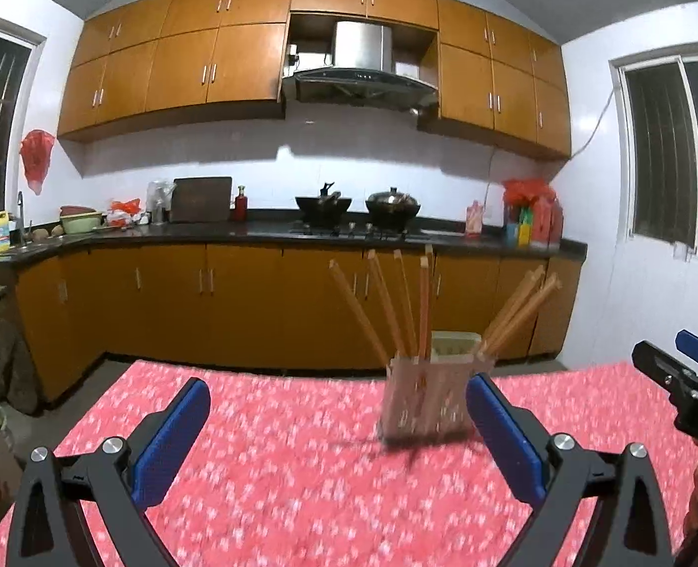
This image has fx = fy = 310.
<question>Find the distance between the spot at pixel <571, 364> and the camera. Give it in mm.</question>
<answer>1735 millimetres</answer>
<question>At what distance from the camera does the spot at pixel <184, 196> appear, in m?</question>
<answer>1.750 metres</answer>
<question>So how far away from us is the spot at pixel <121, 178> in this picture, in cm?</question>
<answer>169.2 centimetres</answer>
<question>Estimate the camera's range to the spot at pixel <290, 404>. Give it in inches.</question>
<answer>17.7 inches</answer>
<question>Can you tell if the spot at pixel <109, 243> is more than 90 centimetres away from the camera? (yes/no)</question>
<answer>Yes</answer>
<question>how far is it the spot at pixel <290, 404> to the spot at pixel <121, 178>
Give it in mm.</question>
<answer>2197 millimetres</answer>
